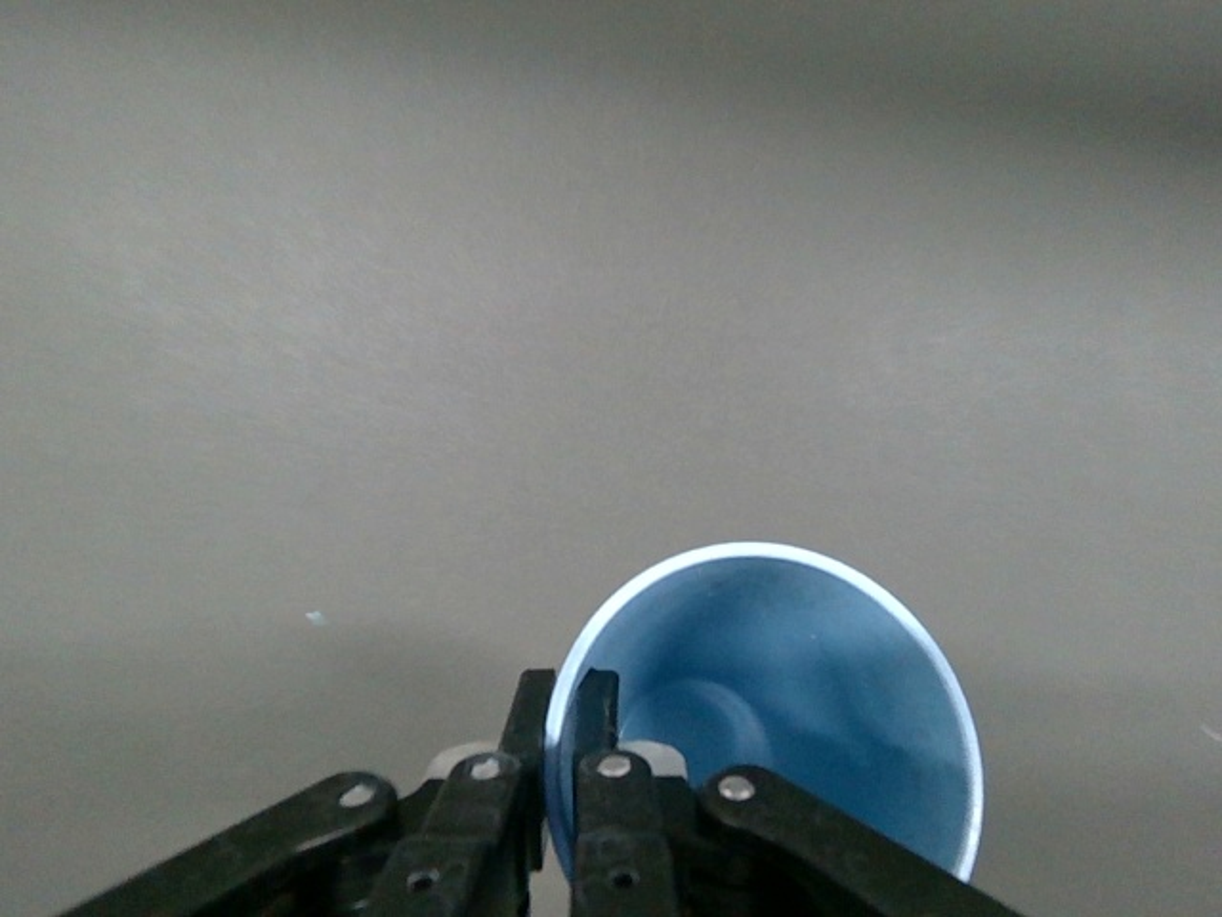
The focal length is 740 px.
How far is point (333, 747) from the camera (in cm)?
35.0
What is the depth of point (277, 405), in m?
0.354
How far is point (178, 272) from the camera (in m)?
0.354
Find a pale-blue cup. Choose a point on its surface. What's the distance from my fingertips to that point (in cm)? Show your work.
Where the fingertips would meet: at (570, 746), depth ≈ 16.4 cm
Pale-blue cup: at (757, 654), depth ≈ 19.1 cm
Forward = object depth − fingertip depth = 19.1 − 16.4 = 2.7 cm
Right of the fingertips ≈ 4.6 cm
Down from the fingertips ≈ -1.4 cm
Distance = √(forward² + right² + down²) = √(2.7² + 4.6² + (-1.4)²) = 5.5 cm
